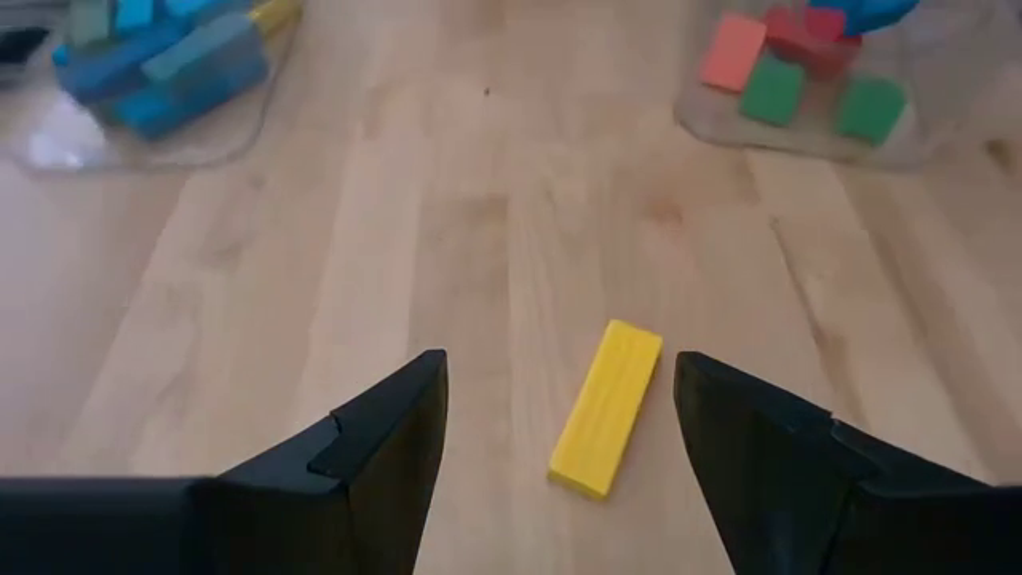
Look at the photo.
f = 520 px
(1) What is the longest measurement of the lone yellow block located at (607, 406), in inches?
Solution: It measures roughly 2.9 in.
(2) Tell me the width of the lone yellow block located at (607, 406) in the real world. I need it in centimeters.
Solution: It's about 2.5 cm across.
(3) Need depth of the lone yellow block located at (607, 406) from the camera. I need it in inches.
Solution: I'd say 8.2 in.
